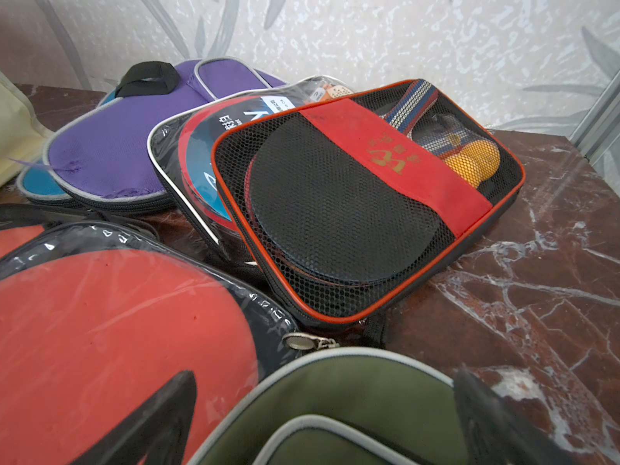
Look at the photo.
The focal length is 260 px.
- d_depth(pixel (380, 79), pixel (522, 304)) (cm): 19.1
- distance from camera to pixel (277, 178) (cm): 19.5
- pixel (544, 151) z distance from camera (cm): 32.9
- camera range to pixel (86, 380) (cm): 12.3
- depth to pixel (286, 215) (cm): 18.1
